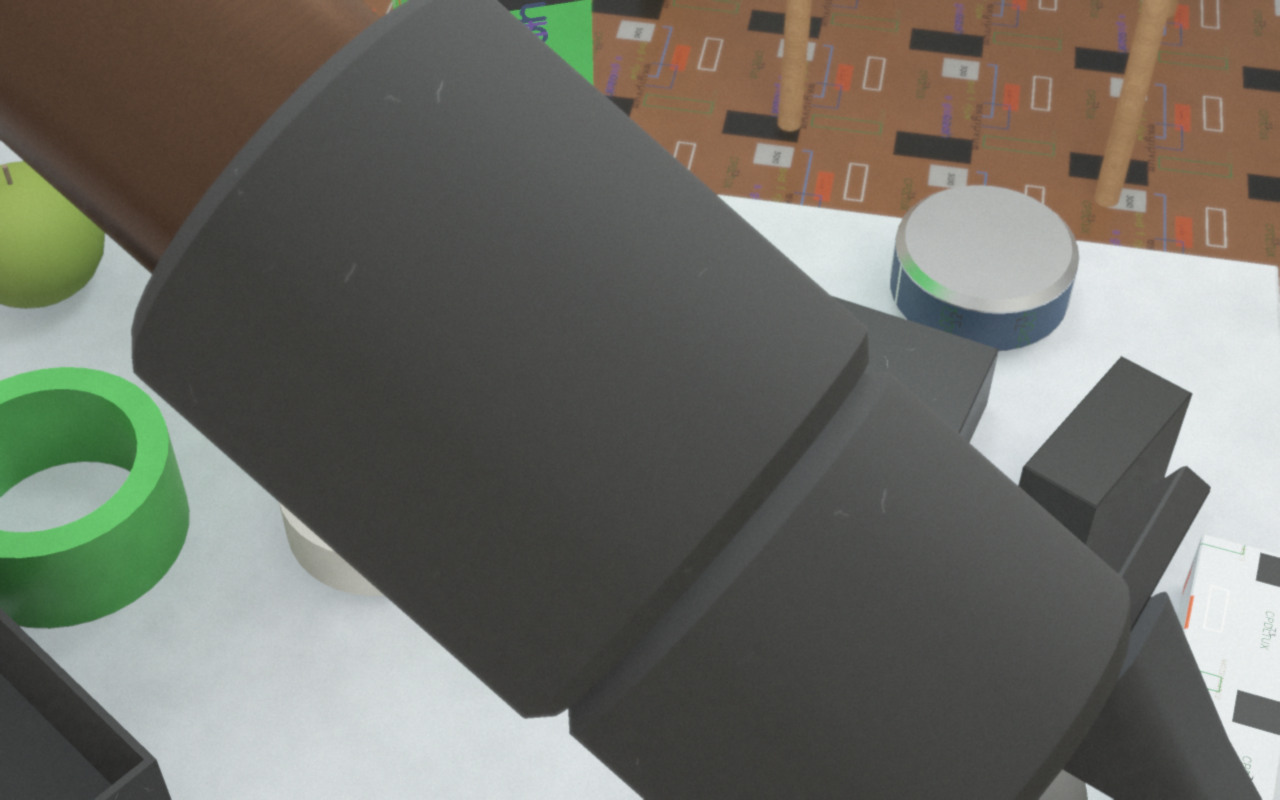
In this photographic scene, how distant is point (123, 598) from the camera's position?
2.467 feet

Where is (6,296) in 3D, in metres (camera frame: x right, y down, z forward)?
(-0.290, -0.047, 0.840)

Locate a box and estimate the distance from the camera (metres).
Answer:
(1107,448), 0.738 metres

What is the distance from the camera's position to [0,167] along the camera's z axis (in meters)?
0.845

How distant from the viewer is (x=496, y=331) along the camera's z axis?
22.3 centimetres

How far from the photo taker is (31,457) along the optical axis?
0.796m

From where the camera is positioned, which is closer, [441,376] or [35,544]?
[441,376]

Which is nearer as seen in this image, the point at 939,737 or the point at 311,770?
the point at 939,737

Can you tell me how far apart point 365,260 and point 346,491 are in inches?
1.21

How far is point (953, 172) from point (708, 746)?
195.7 centimetres

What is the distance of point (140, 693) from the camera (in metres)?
0.728

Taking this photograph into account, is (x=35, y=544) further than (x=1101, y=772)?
Yes

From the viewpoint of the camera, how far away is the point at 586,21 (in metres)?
0.617

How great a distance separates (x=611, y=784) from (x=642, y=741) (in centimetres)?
47.6

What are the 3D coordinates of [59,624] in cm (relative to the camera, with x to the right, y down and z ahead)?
(-23.6, 9.1, 74.7)

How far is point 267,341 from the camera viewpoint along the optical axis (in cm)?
22.7

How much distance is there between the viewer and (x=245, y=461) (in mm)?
244
